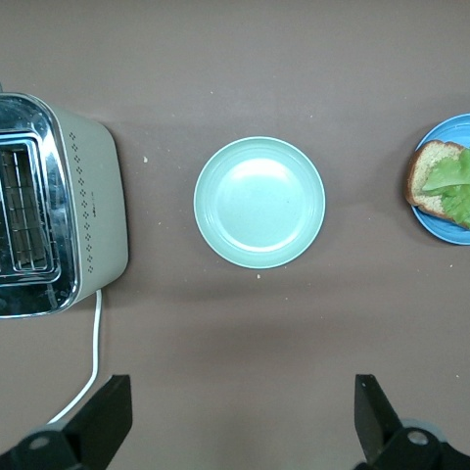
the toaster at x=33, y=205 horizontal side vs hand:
Left
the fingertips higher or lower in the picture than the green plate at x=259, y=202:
Lower
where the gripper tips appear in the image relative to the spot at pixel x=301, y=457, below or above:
Above
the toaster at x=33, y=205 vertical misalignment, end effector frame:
Up 7.7 centimeters
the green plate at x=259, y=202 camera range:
58.6 centimeters
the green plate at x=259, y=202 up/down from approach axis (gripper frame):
Up 8.2 centimeters
